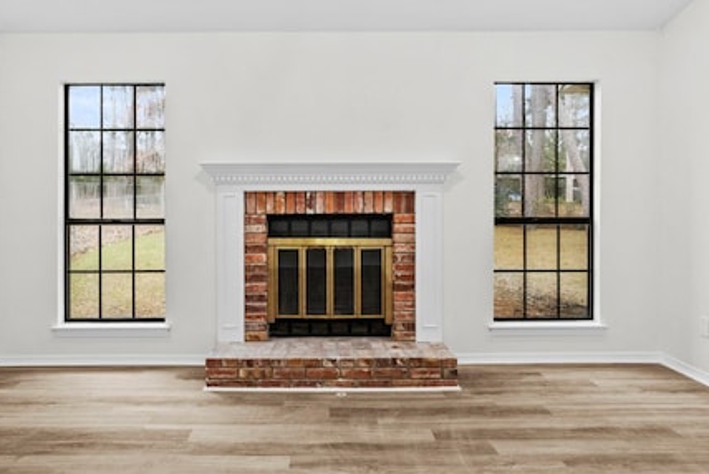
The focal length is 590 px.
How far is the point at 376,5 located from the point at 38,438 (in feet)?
10.7

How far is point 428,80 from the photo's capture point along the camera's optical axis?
4.33m

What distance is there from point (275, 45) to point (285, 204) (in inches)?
46.2

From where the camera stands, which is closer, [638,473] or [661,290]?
[638,473]

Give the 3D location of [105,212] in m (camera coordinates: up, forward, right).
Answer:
(0.18, 4.35, -1.88)

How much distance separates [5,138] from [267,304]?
7.45ft

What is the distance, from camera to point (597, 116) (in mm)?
4463

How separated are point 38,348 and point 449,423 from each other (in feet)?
9.93

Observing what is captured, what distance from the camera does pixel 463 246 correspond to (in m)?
4.42

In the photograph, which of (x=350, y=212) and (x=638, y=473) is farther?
(x=350, y=212)

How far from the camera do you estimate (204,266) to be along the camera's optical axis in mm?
4327

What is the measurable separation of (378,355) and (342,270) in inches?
31.2

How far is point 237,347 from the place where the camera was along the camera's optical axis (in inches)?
162

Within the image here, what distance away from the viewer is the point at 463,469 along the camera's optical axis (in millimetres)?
2648

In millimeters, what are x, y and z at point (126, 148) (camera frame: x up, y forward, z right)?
(670, 4346, -1724)

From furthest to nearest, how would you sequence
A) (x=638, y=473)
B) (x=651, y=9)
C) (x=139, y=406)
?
(x=651, y=9)
(x=139, y=406)
(x=638, y=473)

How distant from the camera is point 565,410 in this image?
344 centimetres

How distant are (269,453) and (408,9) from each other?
116 inches

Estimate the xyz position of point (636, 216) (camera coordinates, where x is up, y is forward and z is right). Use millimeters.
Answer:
(159, 4479, 2083)

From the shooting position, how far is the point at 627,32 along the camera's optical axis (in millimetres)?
4395

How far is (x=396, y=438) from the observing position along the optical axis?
299 cm

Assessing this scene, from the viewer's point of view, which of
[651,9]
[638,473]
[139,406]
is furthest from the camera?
[651,9]
